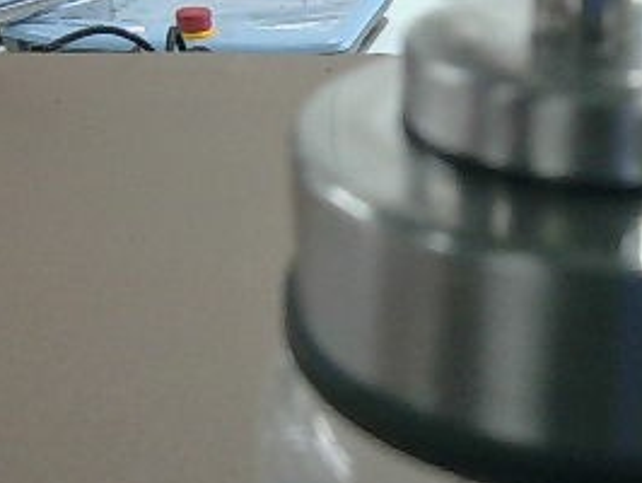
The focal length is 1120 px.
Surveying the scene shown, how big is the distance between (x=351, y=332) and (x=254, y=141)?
29.9 centimetres

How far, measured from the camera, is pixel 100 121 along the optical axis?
1.784ft

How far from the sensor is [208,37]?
893 millimetres

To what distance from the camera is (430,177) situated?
213 millimetres

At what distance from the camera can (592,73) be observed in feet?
0.641

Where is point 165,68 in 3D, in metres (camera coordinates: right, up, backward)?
(-0.084, 0.094, -0.611)

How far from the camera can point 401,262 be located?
0.208 m

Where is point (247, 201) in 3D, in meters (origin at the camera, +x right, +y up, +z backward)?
(-0.029, 0.016, -0.460)

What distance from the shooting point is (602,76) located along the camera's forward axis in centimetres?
19.5

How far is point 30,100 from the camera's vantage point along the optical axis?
0.573 m

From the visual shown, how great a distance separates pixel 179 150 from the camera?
1.678ft

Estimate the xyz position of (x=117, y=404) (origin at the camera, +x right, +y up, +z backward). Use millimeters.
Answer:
(-58, -46, -342)

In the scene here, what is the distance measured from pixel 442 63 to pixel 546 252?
0.040 m

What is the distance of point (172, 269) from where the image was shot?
0.413 meters
